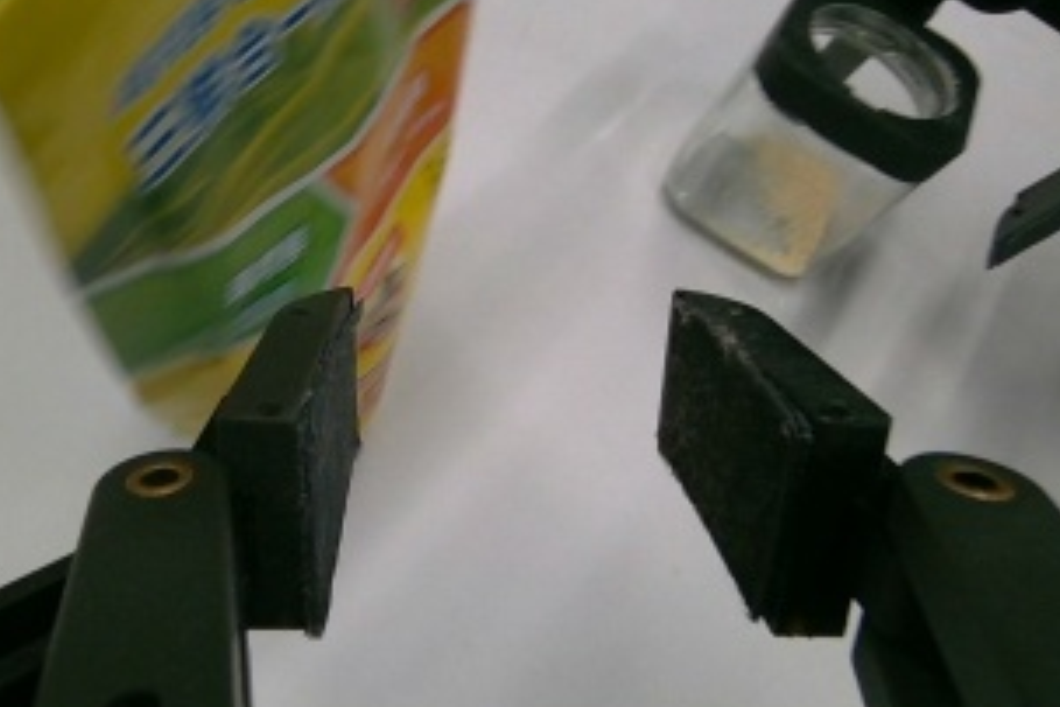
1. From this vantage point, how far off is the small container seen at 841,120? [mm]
250 mm
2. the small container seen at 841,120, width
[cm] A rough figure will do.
7 cm
